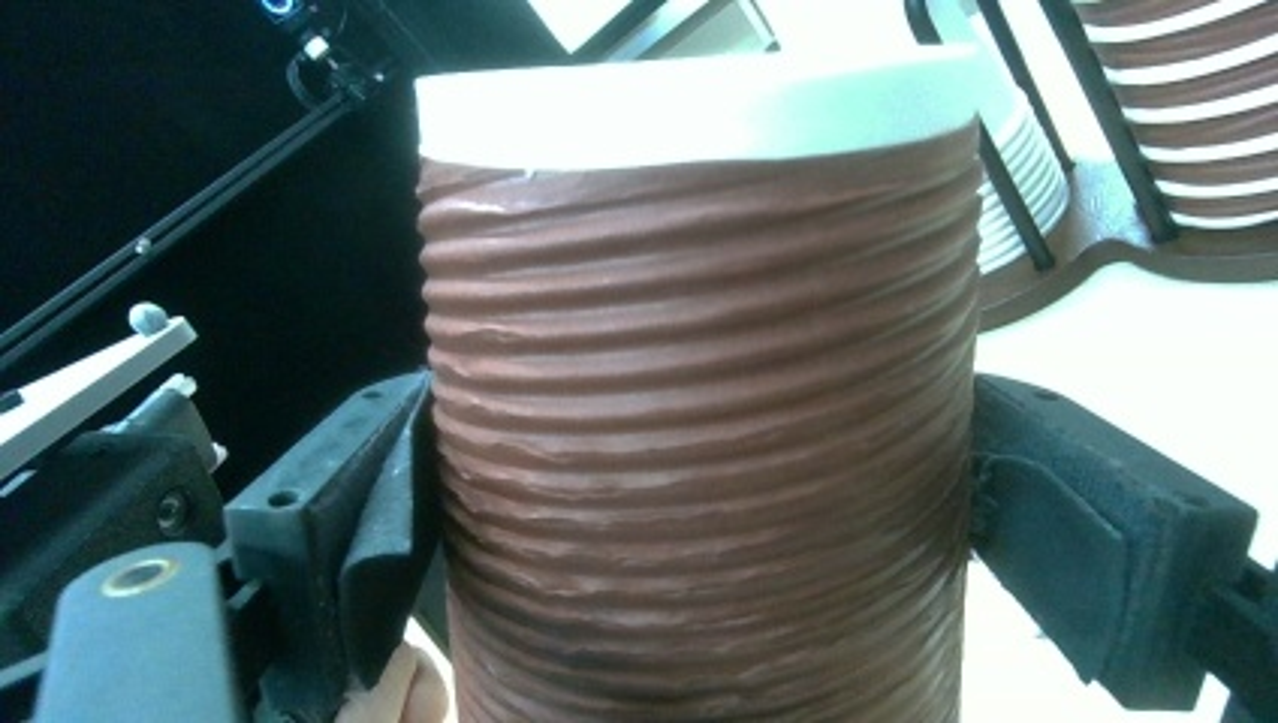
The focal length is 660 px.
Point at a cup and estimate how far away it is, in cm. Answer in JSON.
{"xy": [694, 420], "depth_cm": 6.1}
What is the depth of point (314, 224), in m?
1.369
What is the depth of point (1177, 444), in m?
0.181
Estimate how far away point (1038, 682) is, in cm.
16.2
